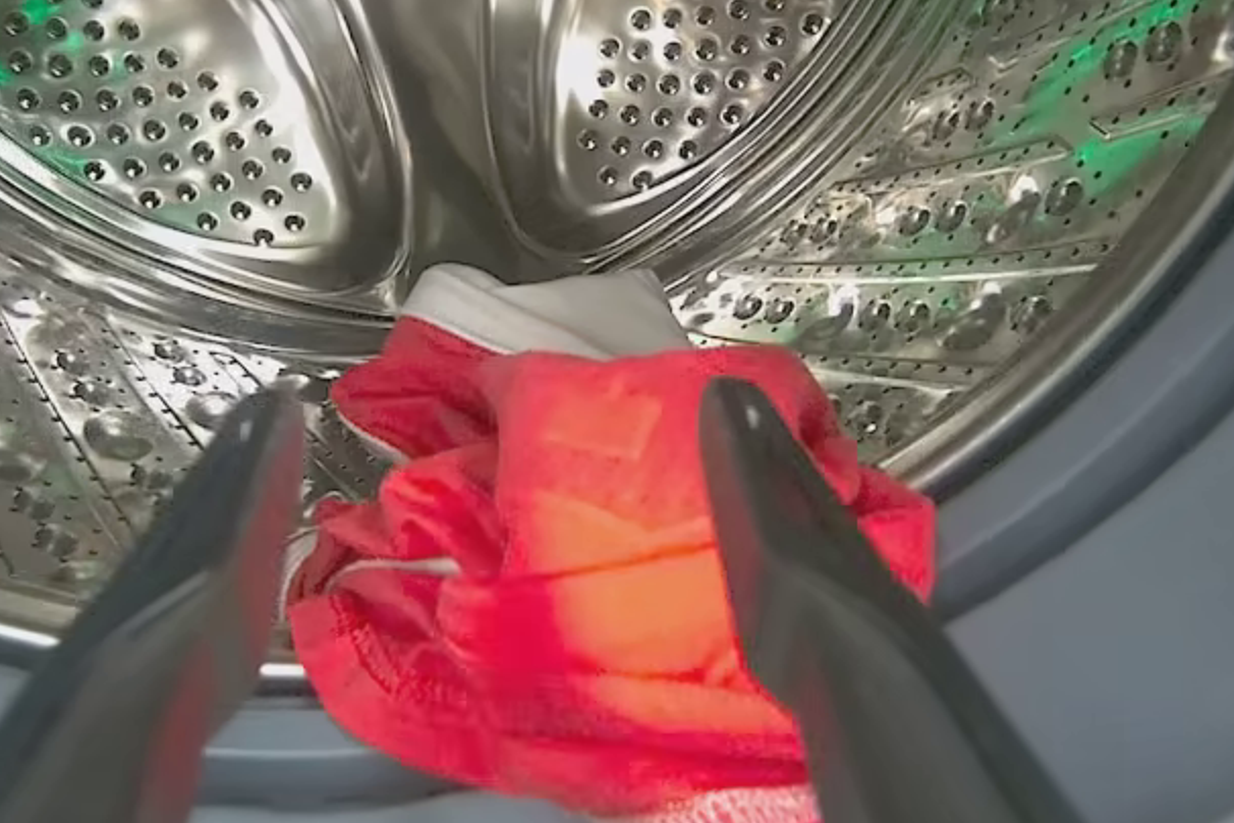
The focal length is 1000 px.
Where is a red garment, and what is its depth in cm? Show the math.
Location: (508, 604)
Edges: (558, 801), (664, 351)
Size in pixels = √((664 - 558)² + (801 - 351)²) = 462 px
True size ≈ 7.6 cm
Depth = focal length · true size / size in pixels = 1000 · 7.6 / 462 = 16.5 cm
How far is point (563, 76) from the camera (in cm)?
42.3
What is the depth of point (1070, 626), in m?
0.155
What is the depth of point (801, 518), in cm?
8.3
